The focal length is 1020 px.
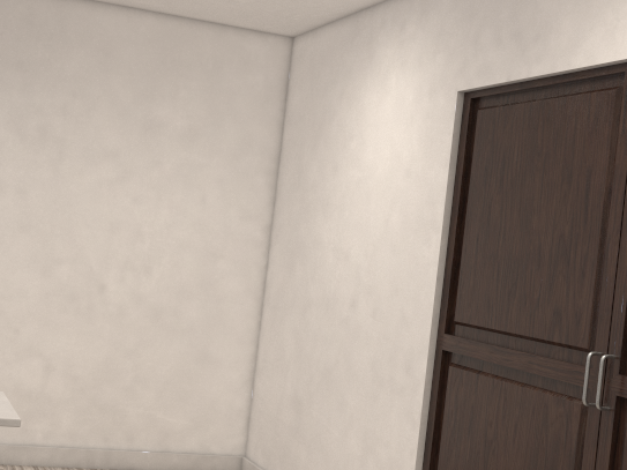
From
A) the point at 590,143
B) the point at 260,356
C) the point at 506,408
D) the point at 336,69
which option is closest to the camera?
the point at 590,143

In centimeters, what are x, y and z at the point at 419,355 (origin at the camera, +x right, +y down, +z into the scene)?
(49, 56, 490)

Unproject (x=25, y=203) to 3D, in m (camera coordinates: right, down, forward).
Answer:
(-1.77, -0.19, 6.18)

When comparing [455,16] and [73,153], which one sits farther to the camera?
[73,153]

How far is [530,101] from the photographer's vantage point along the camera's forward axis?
4424mm

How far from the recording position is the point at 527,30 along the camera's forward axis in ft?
14.4

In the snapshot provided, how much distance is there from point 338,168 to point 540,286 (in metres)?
2.01

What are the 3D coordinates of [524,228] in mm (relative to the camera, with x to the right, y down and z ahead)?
(866, -29, 4344)

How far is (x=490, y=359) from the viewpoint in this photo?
4447mm

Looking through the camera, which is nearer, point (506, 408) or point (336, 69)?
point (506, 408)

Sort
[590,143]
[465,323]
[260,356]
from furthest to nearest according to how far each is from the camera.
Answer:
[260,356] > [465,323] > [590,143]

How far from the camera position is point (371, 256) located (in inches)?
215

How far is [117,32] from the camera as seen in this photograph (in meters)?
6.38

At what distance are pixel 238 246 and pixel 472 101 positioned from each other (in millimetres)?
2385

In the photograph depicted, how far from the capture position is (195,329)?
21.8ft

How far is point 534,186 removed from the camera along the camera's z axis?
432cm

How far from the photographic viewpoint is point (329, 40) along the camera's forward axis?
6294 millimetres

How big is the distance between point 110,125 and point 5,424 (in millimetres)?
3053

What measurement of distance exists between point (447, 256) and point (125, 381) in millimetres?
2572

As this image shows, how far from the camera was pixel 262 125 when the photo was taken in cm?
679

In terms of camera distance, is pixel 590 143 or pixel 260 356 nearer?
pixel 590 143

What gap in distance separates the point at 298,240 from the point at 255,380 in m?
1.05

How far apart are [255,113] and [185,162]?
59 cm
